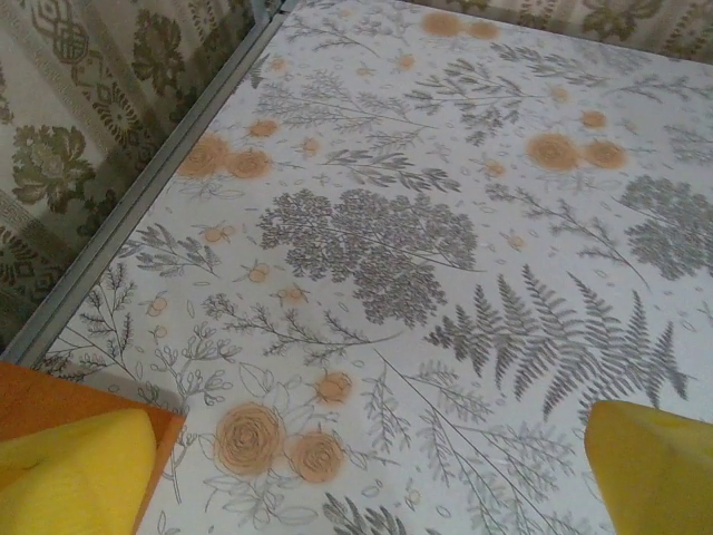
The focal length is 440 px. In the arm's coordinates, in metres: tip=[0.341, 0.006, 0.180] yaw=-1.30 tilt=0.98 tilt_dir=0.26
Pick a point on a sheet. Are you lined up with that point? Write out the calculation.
Sheet: at (429, 242)
Spot straight below the gripper: (361, 483)
Offset right in the image ≈ 0.049 m
Offset up in the image ≈ 0.154 m
Image right, in the arm's axes = (cos(yaw), sin(yaw)) = (cos(-1.30), sin(-1.30)) = (0.267, -0.964)
Image up, in the arm's axes = (-sin(yaw), cos(yaw)) = (0.964, 0.267)
Move = offset right × image right + offset up × image up = 0.049 × (0.267, -0.964) + 0.154 × (0.964, 0.267) = (0.162, -0.006) m
Goal = tip + move = (0.341, 0.006) + (0.162, -0.006) = (0.503, 0.000) m
Distance to move = √(0.162² + (-0.006)²) = 0.162 m
Lined up (within 0.02 m)? 0.162 ≥ 0.02, so no
